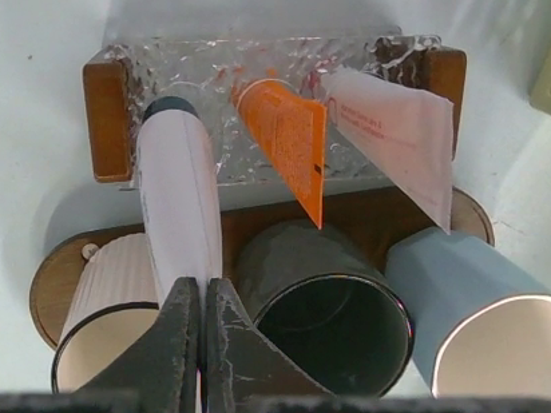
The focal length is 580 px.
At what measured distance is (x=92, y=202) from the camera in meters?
0.368

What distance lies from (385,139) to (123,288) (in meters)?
0.143

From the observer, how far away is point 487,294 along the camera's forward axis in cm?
28.5

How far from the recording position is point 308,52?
296mm

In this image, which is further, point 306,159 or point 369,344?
point 369,344

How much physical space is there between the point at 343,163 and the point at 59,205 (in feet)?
0.601

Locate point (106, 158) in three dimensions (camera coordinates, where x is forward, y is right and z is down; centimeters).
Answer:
(28.2, -8.5, -2.4)

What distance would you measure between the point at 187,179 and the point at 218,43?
148mm

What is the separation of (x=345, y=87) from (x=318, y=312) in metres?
0.161

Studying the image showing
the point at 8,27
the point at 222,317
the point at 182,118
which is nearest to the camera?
the point at 222,317

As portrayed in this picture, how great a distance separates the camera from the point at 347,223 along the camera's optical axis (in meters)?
0.378

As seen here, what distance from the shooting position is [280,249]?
0.327 metres

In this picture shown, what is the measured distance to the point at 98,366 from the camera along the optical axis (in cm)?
27.6

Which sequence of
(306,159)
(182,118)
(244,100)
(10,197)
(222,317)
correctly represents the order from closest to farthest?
(222,317), (182,118), (306,159), (244,100), (10,197)

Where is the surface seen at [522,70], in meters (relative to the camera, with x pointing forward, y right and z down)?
(0.392, 0.158, -0.088)

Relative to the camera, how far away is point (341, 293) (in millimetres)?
378

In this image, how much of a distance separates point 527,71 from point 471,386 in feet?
0.686

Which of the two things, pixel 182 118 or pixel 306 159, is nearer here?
pixel 182 118

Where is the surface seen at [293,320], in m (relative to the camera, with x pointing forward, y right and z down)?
(0.385, 0.011, 0.075)

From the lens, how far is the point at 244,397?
0.073 metres

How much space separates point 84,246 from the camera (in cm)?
34.9

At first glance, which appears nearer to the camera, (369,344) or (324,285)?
(369,344)

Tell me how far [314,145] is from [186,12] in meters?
0.167
